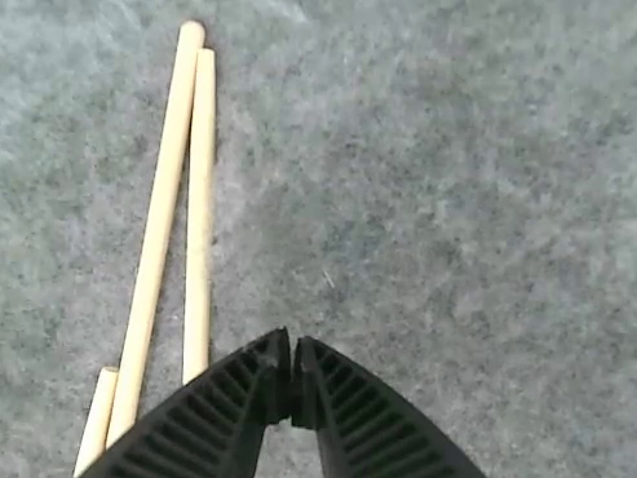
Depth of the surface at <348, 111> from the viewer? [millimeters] Around 130 millimeters.
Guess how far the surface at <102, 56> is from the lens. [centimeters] Roughly 14.2 centimeters from the viewpoint.
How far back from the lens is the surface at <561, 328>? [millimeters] Looks like 122 millimeters.
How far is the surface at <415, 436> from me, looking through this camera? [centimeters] It's 9.5 centimeters away.
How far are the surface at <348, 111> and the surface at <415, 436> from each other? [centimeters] 7.0 centimeters or so.
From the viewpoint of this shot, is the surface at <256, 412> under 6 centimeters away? Nope.
